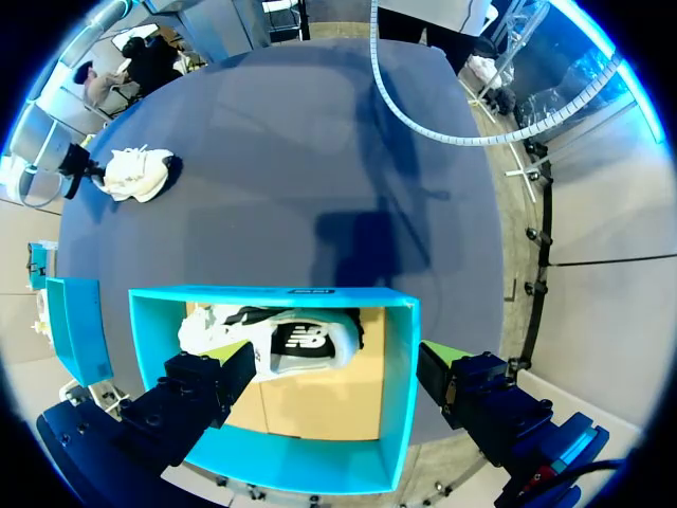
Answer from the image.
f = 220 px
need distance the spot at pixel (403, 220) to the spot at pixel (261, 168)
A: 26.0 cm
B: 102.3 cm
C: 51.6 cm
A
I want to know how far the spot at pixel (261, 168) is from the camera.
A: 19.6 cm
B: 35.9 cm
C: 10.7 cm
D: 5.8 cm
B
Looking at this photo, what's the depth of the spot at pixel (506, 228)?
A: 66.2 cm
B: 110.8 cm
B
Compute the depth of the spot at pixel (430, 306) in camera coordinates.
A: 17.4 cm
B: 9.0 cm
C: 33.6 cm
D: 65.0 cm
C
